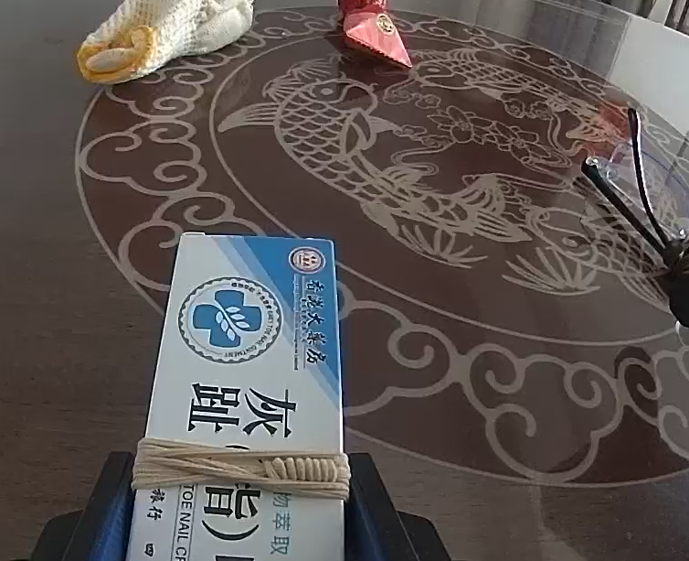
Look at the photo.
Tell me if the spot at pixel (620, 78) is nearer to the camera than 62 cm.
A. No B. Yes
B
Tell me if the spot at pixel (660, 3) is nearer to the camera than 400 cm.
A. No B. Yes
B
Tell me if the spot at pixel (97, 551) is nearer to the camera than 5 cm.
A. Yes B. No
B
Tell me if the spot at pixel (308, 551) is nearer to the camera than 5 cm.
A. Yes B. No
B
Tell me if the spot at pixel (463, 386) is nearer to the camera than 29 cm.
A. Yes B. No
A
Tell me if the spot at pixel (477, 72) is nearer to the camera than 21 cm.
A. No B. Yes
A
